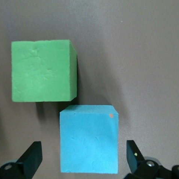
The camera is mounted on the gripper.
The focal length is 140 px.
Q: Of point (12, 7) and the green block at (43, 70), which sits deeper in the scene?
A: point (12, 7)
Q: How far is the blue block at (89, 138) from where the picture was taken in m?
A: around 0.142 m
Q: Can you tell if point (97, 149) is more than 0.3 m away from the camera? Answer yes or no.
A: no
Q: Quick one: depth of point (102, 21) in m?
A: around 0.195 m
